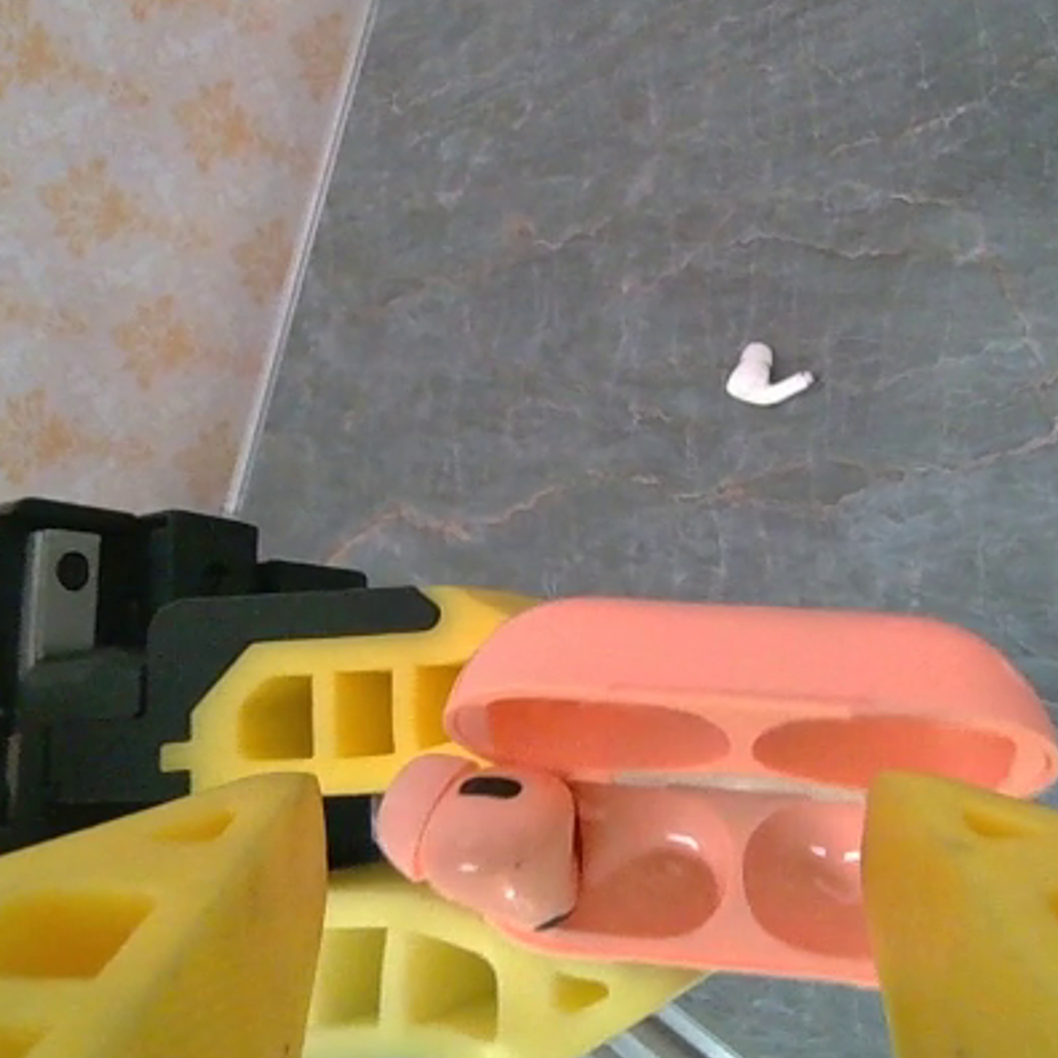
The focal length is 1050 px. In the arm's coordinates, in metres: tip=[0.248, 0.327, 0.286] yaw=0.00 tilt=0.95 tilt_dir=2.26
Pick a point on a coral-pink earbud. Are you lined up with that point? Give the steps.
Coral-pink earbud: at (463, 829)
Going straight down, the gripper lands at: (742, 795)
Offset right in the picture ≈ -0.017 m
Offset up in the picture ≈ -0.002 m
Picture right, in the arm's axes = (cos(yaw), sin(yaw)) = (cos(0.00), sin(0.00)) = (1.000, 0.000)
Picture up, in the arm's axes = (-sin(yaw), cos(yaw)) = (0.000, 1.000)
Move = offset right × picture right + offset up × picture up = -0.017 × (1.000, 0.000) + (-0.002) × (0.000, 1.000) = (-0.017, -0.002) m
New position = tip + move = (0.248, 0.327) + (-0.017, -0.002) = (0.231, 0.325) m
Length of the move = √((-0.017)² + (-0.002)²) = 0.017 m
Lined up (within 0.02 m)? 0.017 < 0.02, so yes
